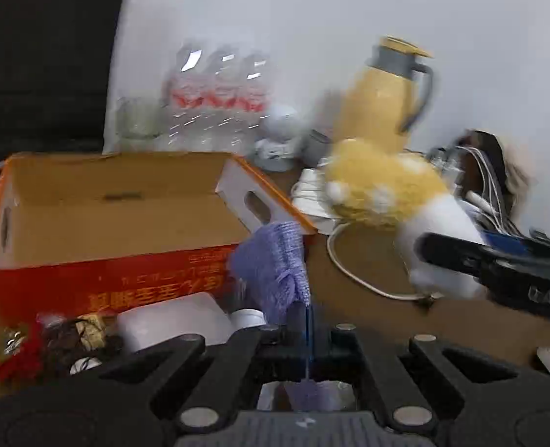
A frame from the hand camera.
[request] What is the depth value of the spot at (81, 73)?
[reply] 41.6 cm
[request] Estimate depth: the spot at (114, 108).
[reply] 56.2 cm
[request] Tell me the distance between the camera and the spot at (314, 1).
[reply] 62.3 cm
